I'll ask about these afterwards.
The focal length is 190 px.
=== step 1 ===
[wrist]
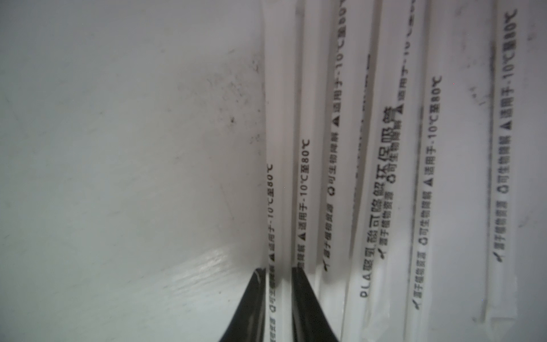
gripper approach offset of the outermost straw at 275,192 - 1.3 centimeters
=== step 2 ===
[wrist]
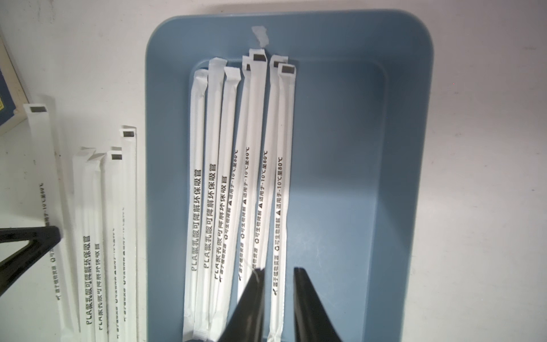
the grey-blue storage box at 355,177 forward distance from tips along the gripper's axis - 7.6 centimeters
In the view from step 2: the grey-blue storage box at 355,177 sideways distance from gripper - 6.6 centimeters right
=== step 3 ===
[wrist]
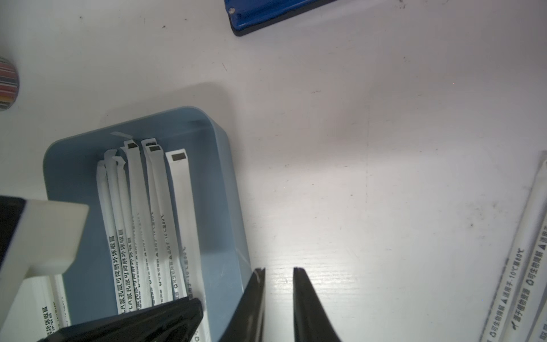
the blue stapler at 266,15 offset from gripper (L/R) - 0.8 centimeters left
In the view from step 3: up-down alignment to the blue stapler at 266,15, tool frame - 12.8 centimeters up
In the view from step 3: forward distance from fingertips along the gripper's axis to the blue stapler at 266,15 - 15.3 centimeters
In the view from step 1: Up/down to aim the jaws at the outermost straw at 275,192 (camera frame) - Up
